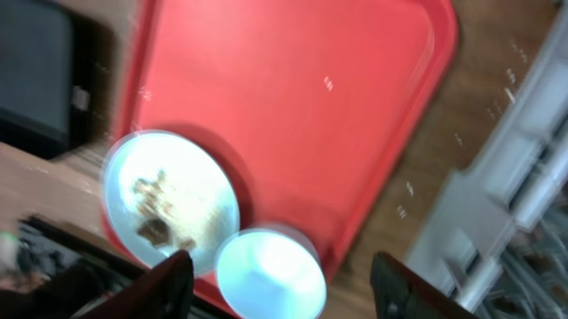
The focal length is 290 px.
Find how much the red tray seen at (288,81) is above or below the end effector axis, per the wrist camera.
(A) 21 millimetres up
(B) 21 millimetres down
(A)
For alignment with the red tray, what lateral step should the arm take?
6 millimetres to the right.
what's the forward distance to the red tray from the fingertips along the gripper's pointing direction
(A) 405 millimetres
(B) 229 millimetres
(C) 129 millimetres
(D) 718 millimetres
(B)
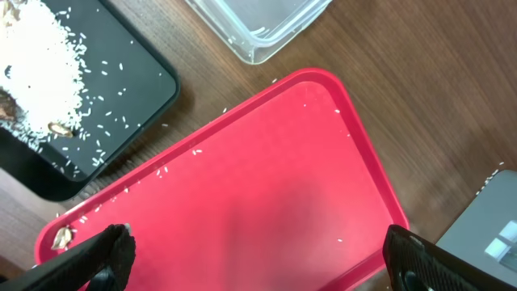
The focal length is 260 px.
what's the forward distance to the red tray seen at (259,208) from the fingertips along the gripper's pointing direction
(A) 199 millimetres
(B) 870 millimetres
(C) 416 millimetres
(A)
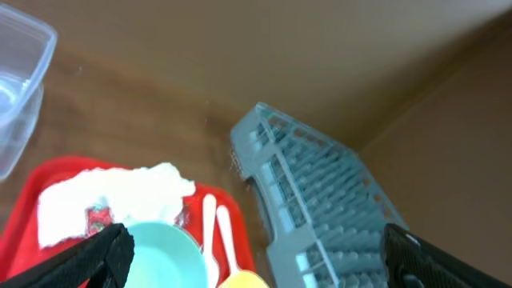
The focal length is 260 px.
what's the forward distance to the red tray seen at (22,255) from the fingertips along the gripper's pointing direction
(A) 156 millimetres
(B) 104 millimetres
(B)
